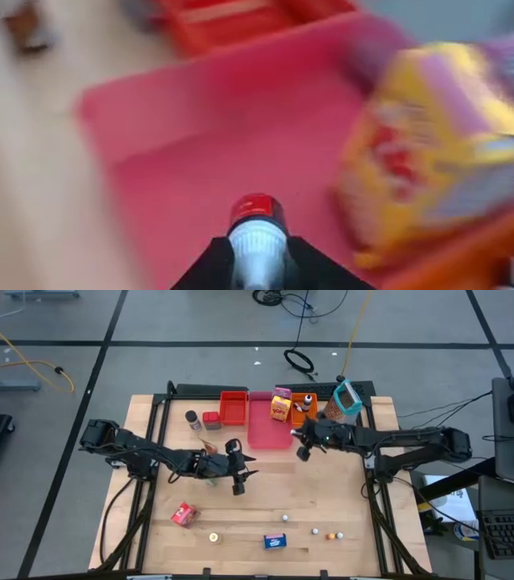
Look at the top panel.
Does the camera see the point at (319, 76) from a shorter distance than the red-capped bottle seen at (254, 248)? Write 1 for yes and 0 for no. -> 0
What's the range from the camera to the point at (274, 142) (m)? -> 0.349 m.
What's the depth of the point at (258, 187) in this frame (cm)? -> 31.8 cm.
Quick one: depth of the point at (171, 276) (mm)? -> 263 mm.
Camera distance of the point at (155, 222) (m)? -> 0.285 m.
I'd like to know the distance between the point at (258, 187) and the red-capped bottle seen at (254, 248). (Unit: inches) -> 8.4 in.
